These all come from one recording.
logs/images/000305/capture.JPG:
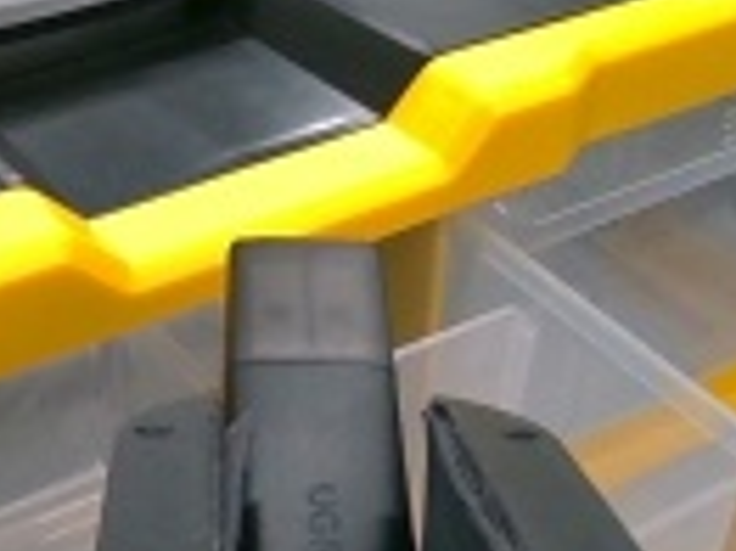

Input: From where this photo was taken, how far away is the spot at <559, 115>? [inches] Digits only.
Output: 7.6
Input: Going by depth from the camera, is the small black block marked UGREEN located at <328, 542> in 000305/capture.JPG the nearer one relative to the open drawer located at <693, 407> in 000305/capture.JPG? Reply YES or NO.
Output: YES
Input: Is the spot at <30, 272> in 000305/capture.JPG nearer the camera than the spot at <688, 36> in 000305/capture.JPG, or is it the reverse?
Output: spot at <30, 272> in 000305/capture.JPG
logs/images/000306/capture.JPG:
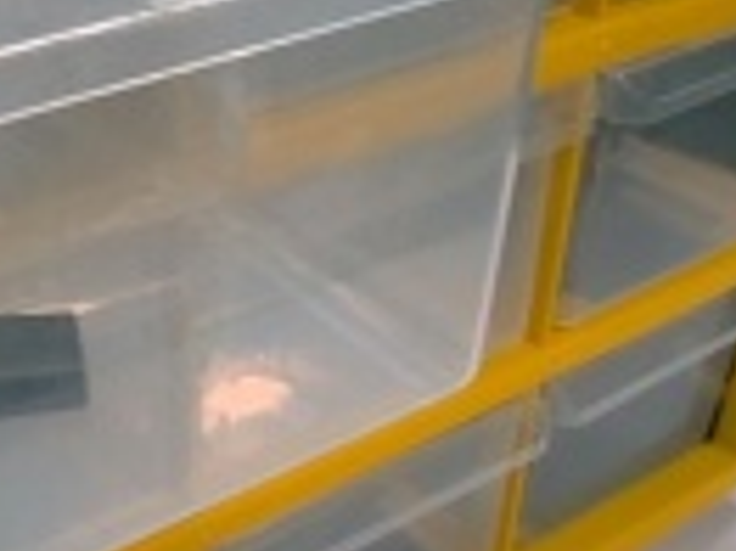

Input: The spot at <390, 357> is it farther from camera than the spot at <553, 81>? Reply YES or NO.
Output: NO
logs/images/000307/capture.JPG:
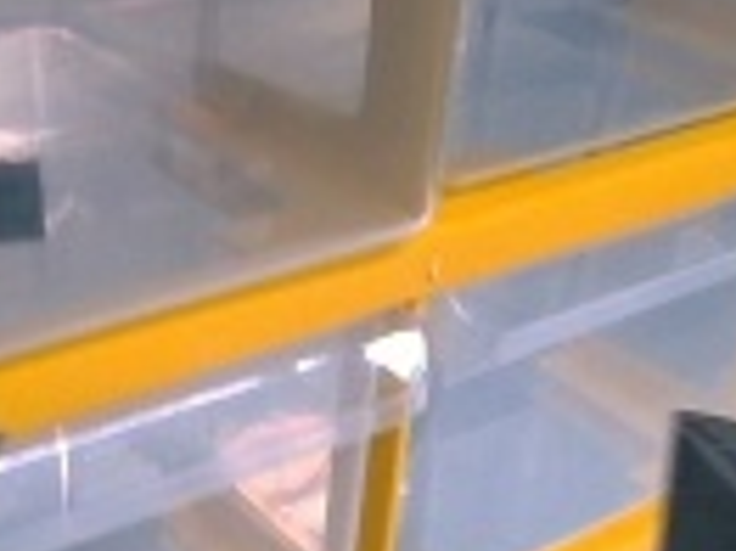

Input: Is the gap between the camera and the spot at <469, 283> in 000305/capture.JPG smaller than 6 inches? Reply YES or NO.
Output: NO
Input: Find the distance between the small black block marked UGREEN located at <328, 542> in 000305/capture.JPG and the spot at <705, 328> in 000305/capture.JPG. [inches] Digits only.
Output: 7.6
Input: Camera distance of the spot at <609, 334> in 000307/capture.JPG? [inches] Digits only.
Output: 9.6
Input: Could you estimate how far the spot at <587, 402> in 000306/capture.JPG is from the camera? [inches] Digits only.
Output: 14.9
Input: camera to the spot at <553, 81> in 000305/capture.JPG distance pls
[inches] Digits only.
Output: 7.5
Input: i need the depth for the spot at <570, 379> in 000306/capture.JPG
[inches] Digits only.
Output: 14.6
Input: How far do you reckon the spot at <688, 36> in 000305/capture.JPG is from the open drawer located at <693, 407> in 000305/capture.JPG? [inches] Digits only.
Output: 2.9
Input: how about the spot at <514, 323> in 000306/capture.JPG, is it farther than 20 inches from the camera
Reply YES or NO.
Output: NO
